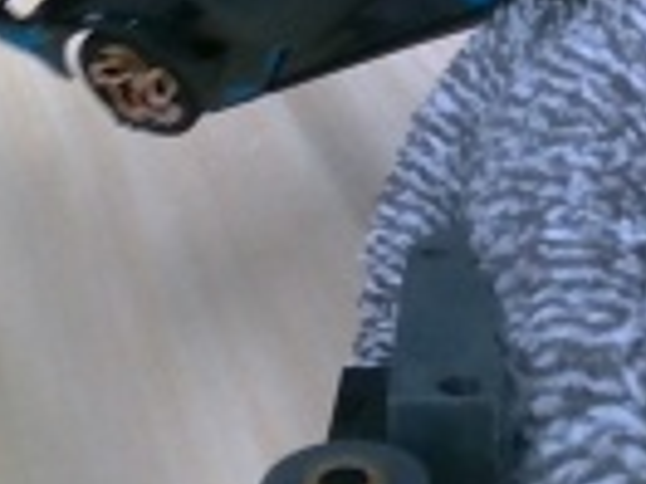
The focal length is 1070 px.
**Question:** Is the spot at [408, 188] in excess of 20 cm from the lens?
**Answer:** Nope

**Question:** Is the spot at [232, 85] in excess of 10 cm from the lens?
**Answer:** Yep

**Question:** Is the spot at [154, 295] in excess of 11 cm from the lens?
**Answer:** Yep

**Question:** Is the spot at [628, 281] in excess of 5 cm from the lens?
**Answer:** Yep

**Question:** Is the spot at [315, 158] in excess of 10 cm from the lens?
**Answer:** Yep

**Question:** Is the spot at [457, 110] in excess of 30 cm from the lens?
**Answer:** Nope

